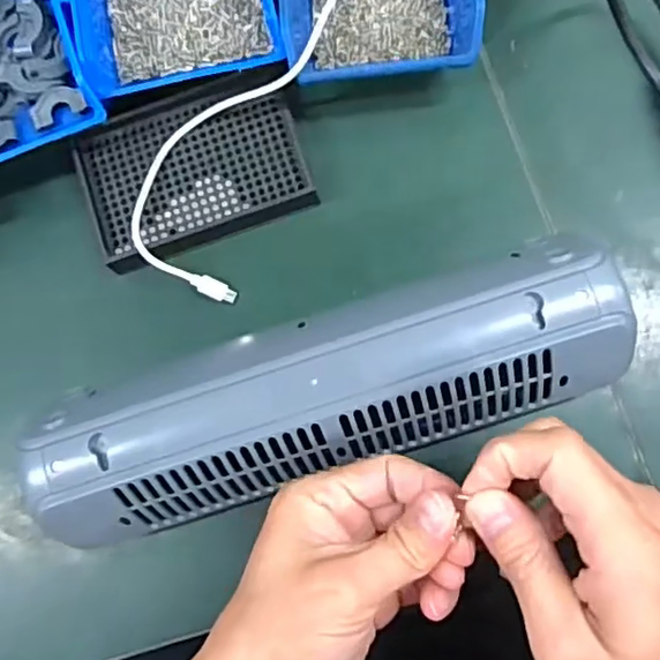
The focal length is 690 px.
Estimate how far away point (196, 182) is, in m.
0.414
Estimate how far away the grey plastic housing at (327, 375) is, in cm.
34.6
